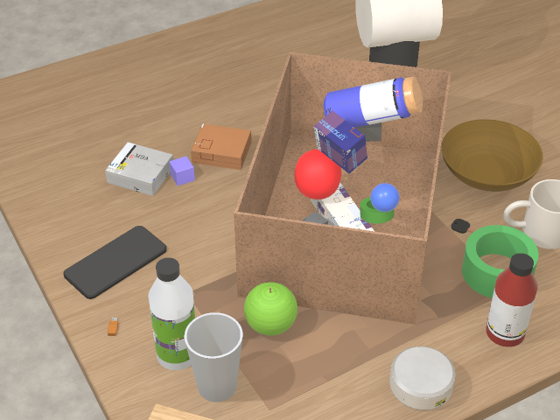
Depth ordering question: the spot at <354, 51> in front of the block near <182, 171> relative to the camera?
Nope

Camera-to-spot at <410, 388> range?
1.3 m

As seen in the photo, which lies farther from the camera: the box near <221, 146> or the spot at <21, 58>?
The spot at <21, 58>

